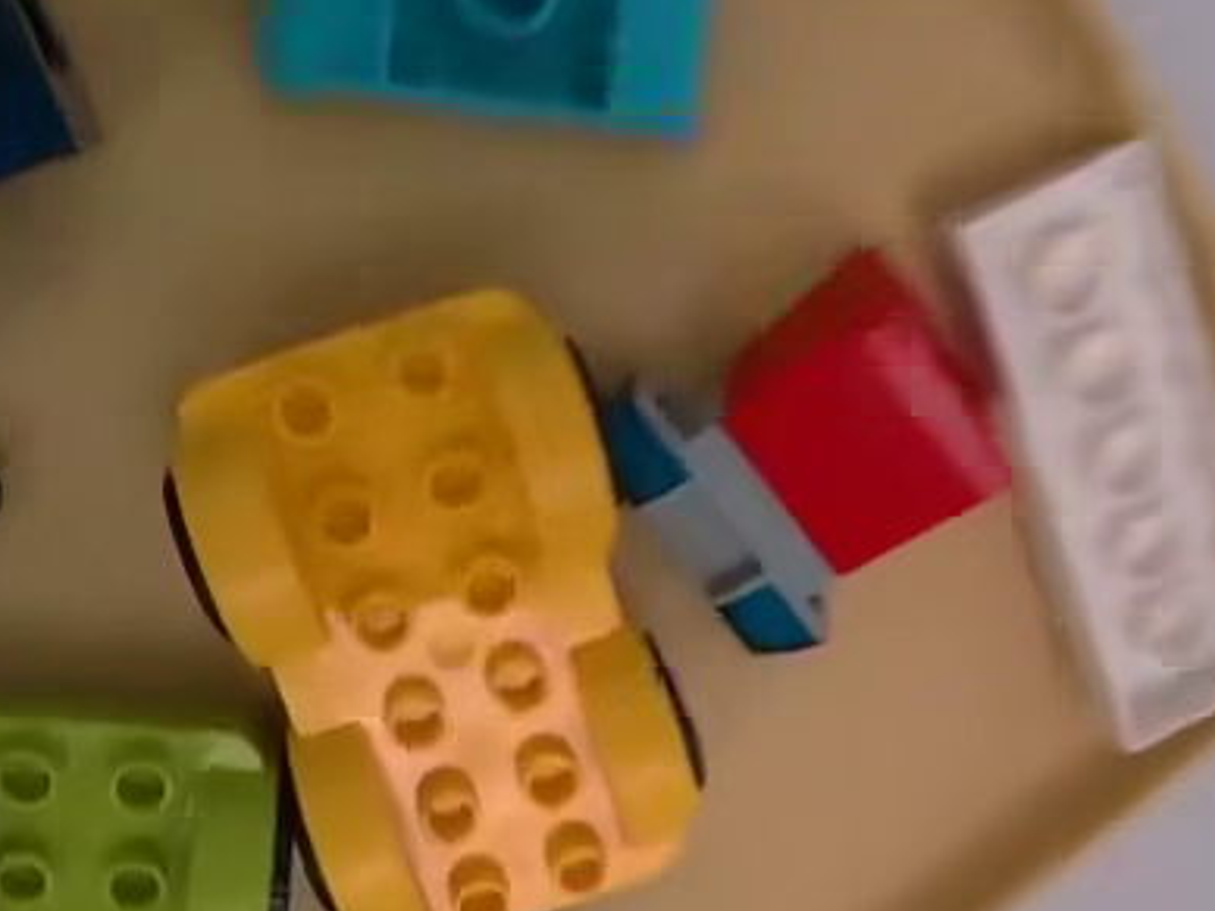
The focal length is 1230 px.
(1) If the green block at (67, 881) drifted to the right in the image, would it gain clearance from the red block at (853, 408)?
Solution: no
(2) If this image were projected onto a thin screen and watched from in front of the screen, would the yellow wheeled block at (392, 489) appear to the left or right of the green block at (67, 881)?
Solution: right
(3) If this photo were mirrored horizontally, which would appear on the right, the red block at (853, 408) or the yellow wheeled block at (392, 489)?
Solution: the yellow wheeled block
